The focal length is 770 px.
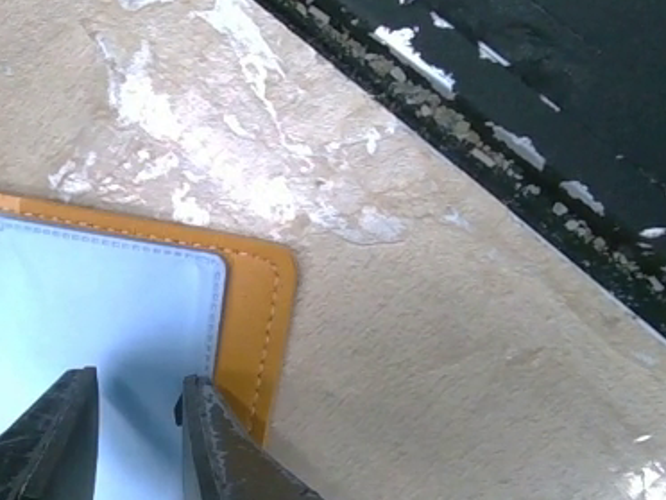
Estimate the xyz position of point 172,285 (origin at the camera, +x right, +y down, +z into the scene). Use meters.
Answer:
(-0.032, 0.007, 0.150)

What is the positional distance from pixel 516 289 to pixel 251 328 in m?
0.049

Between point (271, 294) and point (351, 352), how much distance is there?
19mm

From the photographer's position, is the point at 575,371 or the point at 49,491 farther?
the point at 575,371

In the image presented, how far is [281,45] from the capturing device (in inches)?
5.78

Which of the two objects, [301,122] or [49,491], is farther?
[301,122]

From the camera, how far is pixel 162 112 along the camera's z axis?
15.1 cm

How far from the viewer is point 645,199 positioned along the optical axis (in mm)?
140

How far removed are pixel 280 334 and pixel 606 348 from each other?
0.057 m

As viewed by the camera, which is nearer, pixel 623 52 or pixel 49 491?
pixel 49 491

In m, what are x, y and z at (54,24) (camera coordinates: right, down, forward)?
(-0.057, -0.047, 0.152)

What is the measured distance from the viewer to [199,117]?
15.0 cm

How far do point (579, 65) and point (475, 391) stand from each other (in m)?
0.059

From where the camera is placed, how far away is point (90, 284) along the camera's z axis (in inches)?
5.95

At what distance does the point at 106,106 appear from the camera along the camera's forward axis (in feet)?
0.498

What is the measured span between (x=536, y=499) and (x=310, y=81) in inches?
3.44

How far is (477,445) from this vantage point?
0.149 meters

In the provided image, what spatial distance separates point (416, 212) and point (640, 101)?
0.130 feet

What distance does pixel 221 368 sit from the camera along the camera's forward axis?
0.496 feet

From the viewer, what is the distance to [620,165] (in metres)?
0.139

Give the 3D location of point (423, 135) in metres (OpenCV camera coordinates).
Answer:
(0.015, -0.021, 0.145)
